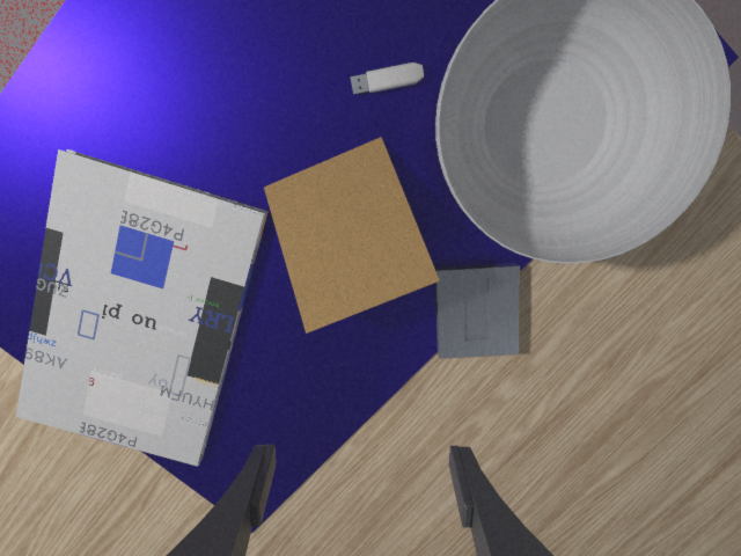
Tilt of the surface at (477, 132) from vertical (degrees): 55
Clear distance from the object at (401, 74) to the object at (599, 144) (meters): 0.030
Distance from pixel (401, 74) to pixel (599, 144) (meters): 0.157
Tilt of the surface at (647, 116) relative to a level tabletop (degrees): 43
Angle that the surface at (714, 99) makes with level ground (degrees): 86
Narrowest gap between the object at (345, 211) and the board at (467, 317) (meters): 0.009
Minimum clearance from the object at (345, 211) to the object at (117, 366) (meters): 0.005
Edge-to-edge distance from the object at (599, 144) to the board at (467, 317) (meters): 0.035
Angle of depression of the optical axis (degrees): 75
